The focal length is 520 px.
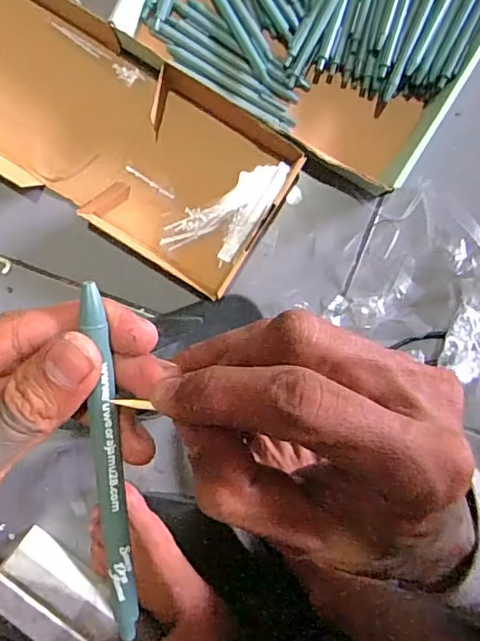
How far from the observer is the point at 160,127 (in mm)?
508

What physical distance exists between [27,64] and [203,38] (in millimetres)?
178

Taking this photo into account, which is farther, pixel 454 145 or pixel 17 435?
pixel 454 145

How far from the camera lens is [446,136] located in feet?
1.673

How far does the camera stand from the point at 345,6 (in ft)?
1.554

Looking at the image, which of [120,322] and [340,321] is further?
[340,321]

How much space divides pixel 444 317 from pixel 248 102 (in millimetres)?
284

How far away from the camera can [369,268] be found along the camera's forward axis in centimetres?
53.0

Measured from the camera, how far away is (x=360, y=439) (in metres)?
0.146

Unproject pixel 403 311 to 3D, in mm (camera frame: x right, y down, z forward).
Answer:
(161, -10, 524)

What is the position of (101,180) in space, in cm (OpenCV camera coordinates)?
(-14.2, -14.3, 51.5)

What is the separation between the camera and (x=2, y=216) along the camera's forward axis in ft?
1.704

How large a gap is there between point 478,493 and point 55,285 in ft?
1.465

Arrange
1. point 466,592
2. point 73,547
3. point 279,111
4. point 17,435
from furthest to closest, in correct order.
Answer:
point 73,547 > point 279,111 > point 466,592 > point 17,435

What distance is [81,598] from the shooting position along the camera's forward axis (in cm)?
52.7

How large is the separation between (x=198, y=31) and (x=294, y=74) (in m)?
0.103

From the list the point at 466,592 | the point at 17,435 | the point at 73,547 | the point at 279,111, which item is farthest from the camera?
the point at 73,547

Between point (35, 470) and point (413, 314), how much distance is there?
1.422 feet

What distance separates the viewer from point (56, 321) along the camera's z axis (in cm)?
17.0

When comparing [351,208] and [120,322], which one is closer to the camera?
[120,322]

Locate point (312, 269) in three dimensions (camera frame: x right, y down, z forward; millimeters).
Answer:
(73, -53, 533)

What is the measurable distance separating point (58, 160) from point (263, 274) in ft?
0.782

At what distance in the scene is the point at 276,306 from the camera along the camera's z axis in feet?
1.754
